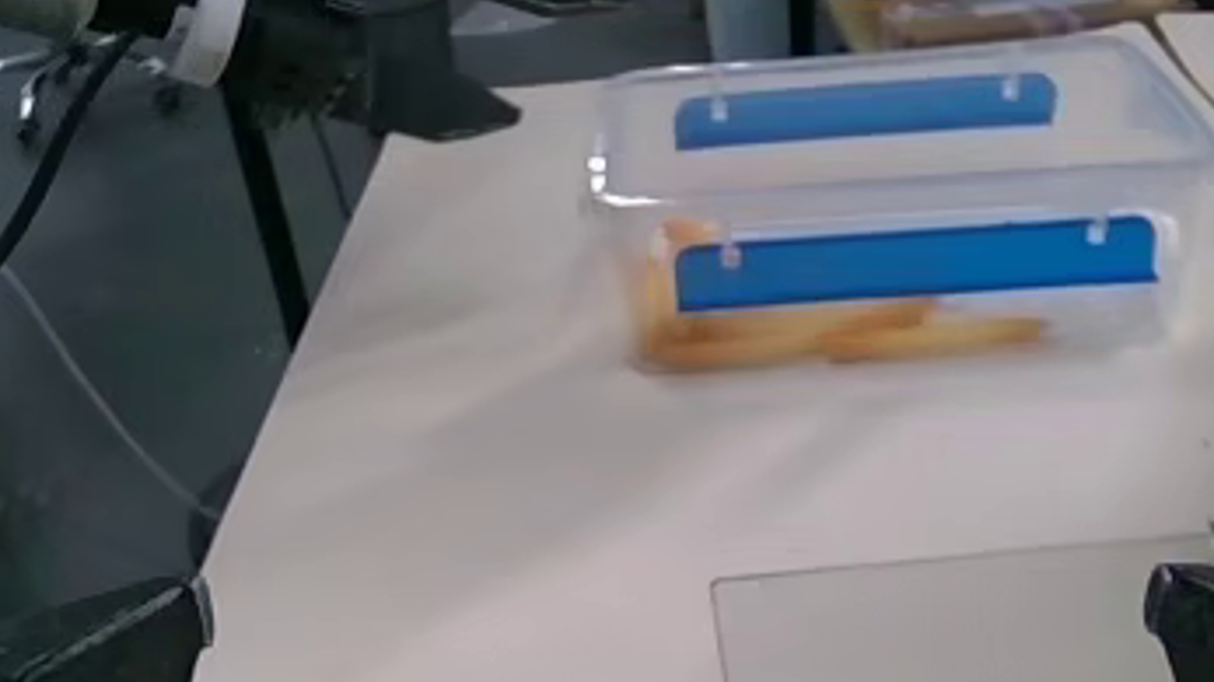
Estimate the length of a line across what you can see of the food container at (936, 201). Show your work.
Real size: about 18.3 cm
Edge pixels: (597, 226), (1197, 183)
Size in pixels = sqrt((1197 - 597)^2 + (226 - 183)^2) = 602 px
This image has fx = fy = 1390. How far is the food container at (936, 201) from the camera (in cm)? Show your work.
Depth = focal length * real size / size in pixels = 1390 * 18.3 / 602 = 42.3 cm
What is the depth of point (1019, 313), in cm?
43.7
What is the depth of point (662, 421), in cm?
44.2
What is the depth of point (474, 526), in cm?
40.6
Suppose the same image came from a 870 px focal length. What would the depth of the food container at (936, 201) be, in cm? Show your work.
Depth = focal length * real size / size in pixels = 870 * 18.3 / 602 = 26.4 cm
